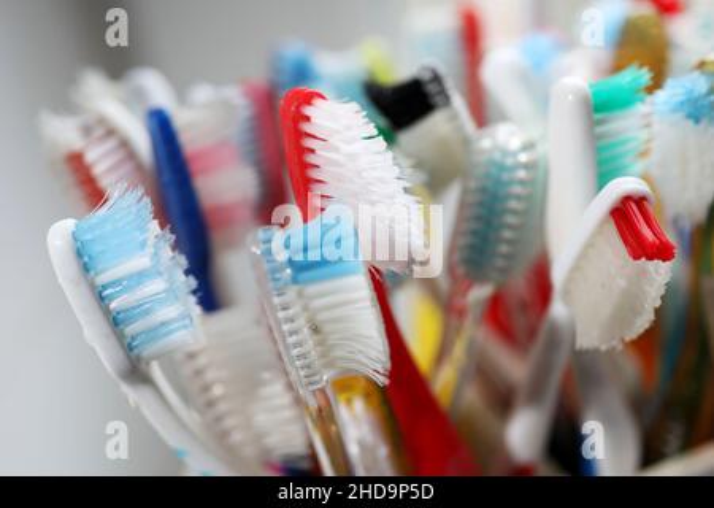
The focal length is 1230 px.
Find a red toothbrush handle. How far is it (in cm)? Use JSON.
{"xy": [419, 407], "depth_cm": 28.1}
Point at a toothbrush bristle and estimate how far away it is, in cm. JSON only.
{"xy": [349, 172], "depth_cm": 23.8}
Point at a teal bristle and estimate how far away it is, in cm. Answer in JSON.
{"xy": [137, 275], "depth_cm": 24.0}
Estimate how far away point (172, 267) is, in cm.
24.7
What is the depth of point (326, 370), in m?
0.25
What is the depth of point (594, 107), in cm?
26.3
